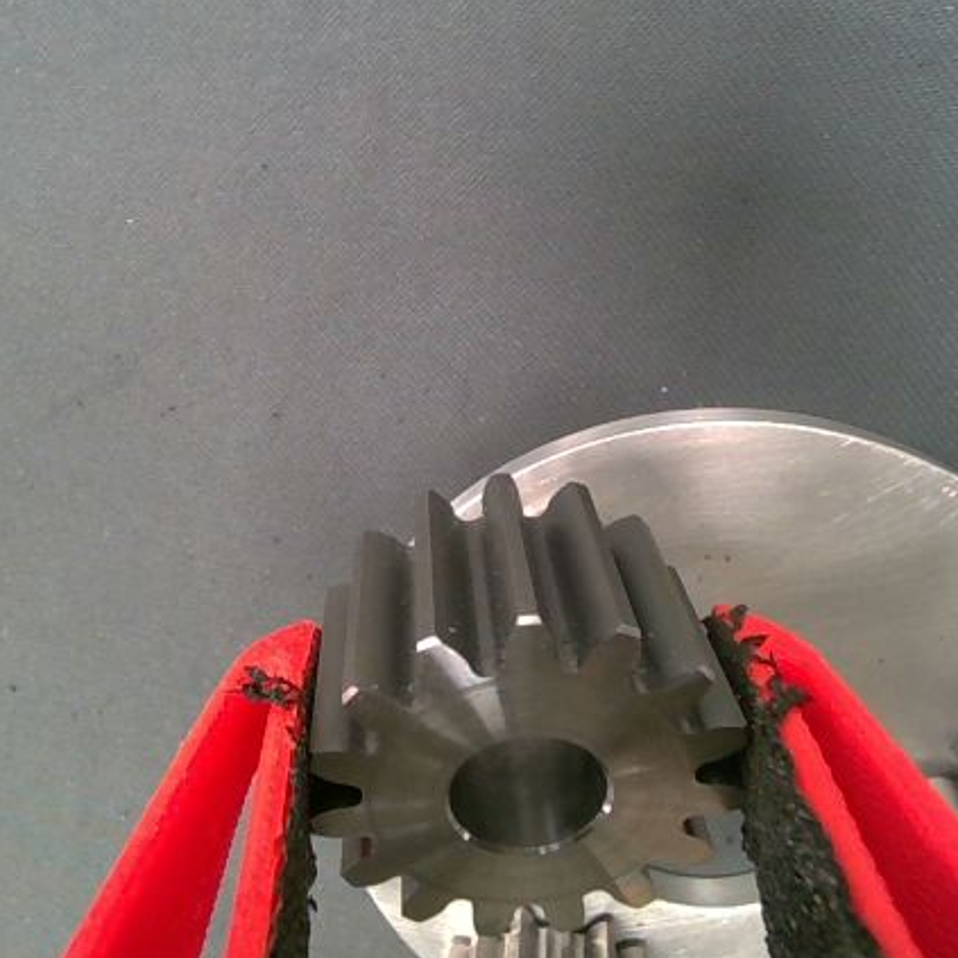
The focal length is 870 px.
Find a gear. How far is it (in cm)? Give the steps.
Location: (526, 700)
Endpoints: (317, 684), (744, 735)
Apparent size = √((744 - 317)² + (735 - 684)²) = 430 px
Real size ≈ 4.0 cm
Distance from the camera = focal length · real size / apparent size = 870 · 4.0 / 430 = 8.1 cm
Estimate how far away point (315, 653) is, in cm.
8.7
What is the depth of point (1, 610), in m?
0.180
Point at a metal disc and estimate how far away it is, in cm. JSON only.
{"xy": [954, 617], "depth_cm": 14.2}
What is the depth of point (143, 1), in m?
0.143
